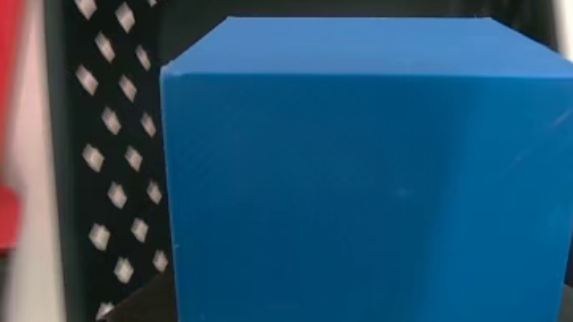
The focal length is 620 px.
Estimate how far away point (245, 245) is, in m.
0.062
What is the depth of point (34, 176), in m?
0.252
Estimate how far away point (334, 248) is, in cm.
6.2
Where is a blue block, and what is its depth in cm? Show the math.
Location: (373, 175)
Opposite edges: (176, 279), (561, 279)
Size in the image = 561 − 176 = 385 px
Real size ≈ 3.9 cm
Distance = focal length × real size / size in the image = 620 × 3.9 / 385 = 6.3 cm
